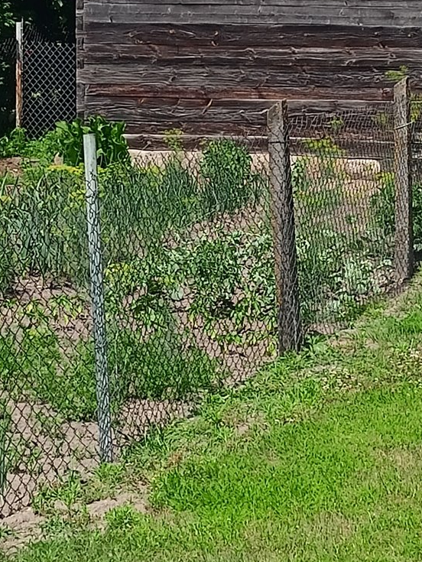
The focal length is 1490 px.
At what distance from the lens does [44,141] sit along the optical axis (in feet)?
59.6

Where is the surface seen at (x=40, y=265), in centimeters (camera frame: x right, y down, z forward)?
(-113, -10, 987)

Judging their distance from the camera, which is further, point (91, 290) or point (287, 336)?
point (287, 336)

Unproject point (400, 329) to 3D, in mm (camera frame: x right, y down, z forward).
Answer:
(1253, 316, 9854)

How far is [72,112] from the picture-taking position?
2008 cm

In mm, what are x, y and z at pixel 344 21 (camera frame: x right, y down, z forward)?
(1603, -3119, 17696)

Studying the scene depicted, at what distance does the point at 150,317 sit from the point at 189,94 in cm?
1018

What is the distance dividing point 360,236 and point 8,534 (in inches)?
220

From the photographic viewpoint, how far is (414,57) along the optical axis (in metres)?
17.3

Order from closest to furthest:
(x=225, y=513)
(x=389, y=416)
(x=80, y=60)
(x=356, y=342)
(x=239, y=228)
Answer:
1. (x=225, y=513)
2. (x=389, y=416)
3. (x=356, y=342)
4. (x=239, y=228)
5. (x=80, y=60)

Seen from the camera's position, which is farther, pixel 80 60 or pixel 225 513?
pixel 80 60

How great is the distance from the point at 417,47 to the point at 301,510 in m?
11.4

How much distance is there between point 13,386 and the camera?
313 inches

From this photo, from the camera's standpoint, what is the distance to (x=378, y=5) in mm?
17410

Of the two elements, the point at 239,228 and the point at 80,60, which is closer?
the point at 239,228

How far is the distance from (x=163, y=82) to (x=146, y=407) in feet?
36.2

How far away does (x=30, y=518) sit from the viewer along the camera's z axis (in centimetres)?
679

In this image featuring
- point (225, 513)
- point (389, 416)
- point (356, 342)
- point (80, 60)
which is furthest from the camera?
point (80, 60)

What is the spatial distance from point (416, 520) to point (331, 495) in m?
0.48

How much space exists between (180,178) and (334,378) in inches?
147

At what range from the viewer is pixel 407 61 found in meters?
17.4

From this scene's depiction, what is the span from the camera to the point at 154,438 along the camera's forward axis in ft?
25.4

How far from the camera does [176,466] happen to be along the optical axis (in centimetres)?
731
